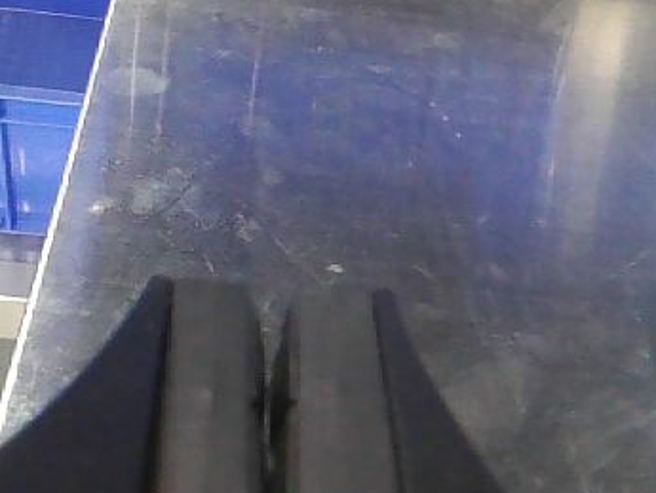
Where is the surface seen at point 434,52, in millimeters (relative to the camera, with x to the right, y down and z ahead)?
(46, -84, 405)

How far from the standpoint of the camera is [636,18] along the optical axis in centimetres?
44.3

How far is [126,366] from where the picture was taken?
0.096 metres

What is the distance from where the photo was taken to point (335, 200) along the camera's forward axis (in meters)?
0.340

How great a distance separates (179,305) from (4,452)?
3.1 cm

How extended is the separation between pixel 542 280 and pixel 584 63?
129 mm

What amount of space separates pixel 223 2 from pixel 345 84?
72mm

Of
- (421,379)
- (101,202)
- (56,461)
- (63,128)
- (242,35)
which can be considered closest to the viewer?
(56,461)

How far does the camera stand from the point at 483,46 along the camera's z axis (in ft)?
1.352

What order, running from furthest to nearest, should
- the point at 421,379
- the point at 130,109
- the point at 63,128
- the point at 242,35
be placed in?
the point at 63,128 > the point at 242,35 > the point at 130,109 > the point at 421,379

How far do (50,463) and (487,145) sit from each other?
1.011ft

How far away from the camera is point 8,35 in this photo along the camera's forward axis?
0.977 metres

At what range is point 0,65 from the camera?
0.946m

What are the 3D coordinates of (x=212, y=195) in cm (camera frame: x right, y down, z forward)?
(-4.1, -1.8, 33.3)

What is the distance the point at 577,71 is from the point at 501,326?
148 millimetres

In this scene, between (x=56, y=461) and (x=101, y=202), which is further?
(x=101, y=202)

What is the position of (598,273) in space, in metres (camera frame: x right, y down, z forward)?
(0.093, 0.008, 0.338)

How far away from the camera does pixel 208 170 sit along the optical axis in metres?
0.340

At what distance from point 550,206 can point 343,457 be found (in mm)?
279

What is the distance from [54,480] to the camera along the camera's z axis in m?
0.079

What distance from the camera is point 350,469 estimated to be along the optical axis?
0.089 meters

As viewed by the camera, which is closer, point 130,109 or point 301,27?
point 130,109

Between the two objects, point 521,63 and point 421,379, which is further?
point 521,63
